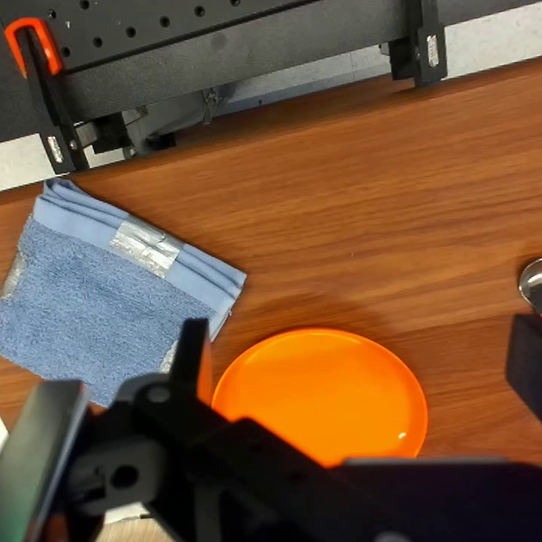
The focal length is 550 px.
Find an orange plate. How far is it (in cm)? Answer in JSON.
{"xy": [322, 392], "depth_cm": 48.1}
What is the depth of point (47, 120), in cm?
38.0
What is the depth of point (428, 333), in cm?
45.4
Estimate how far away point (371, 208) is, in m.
0.414
